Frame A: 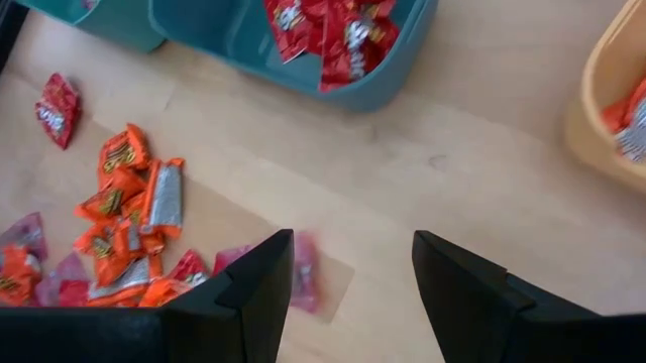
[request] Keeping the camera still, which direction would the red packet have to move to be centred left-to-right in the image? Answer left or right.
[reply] Right
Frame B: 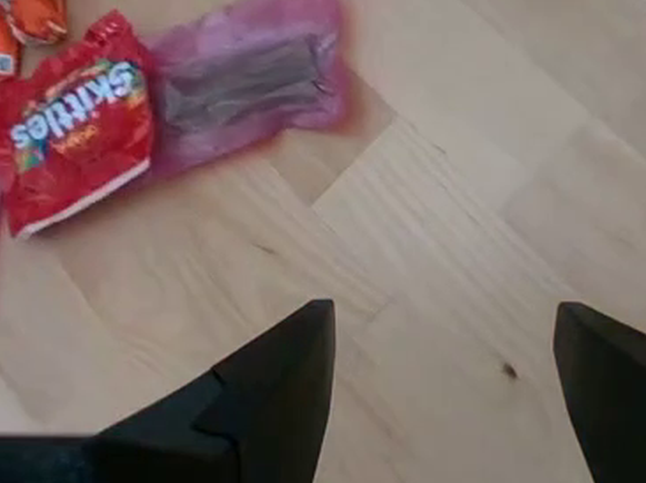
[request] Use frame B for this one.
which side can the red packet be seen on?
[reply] Left
